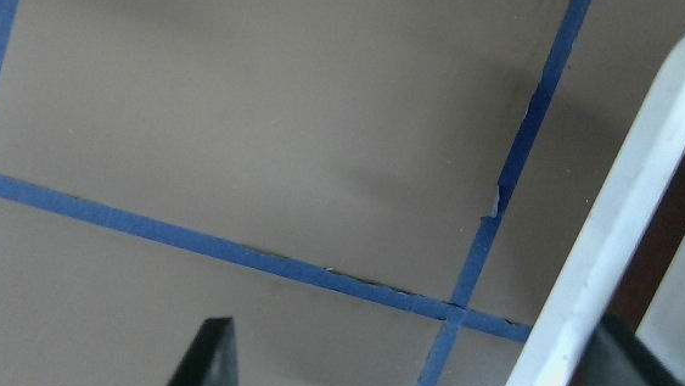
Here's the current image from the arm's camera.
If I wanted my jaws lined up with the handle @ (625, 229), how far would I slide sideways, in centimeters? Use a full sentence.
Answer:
The horizontal offset in the image from the tool tip to the handle @ (625, 229) is 5 cm right.
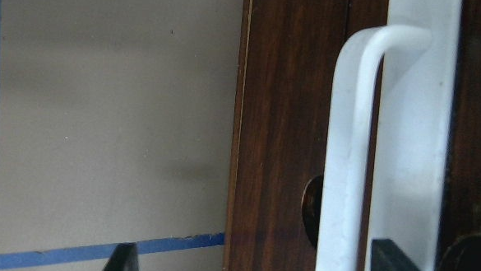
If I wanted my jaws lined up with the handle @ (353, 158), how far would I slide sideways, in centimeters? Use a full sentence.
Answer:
The horizontal offset in the image from the tool tip to the handle @ (353, 158) is 3 cm right.
